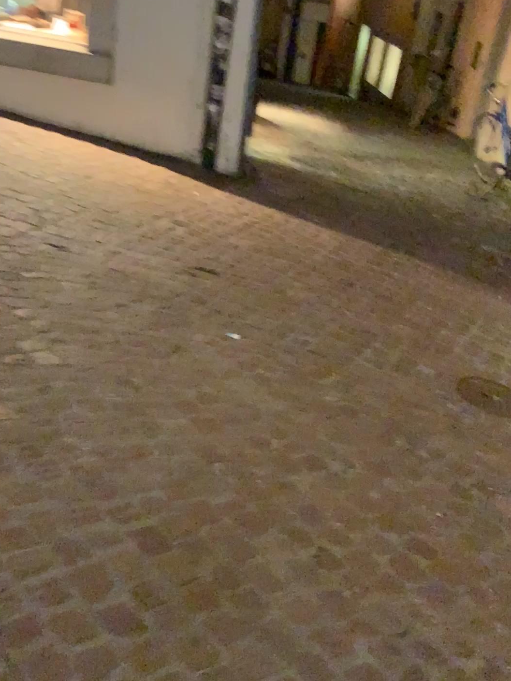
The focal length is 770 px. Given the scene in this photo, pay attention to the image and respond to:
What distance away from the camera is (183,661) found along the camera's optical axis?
163cm

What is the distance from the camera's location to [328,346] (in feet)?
11.1

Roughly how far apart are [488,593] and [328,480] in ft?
1.88

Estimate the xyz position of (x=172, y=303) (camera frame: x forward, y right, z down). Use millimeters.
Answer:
(3402, -366, -165)

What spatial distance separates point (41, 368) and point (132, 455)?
0.55m

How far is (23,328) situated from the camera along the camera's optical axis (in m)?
2.85

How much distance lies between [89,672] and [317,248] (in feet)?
10.5

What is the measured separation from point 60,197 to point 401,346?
206 centimetres

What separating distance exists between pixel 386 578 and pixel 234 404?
89 centimetres

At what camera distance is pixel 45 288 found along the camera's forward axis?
127 inches

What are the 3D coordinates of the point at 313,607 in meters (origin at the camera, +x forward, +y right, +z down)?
(1.89, 0.14, 0.66)

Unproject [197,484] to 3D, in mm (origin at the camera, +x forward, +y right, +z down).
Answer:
(2232, -167, 419)

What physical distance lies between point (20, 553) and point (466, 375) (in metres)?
2.24

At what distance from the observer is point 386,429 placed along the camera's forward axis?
283 centimetres

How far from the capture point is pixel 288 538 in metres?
2.11

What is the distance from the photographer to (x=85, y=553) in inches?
72.6

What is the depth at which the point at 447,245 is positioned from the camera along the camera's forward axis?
497cm

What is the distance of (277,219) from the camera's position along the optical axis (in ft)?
15.5
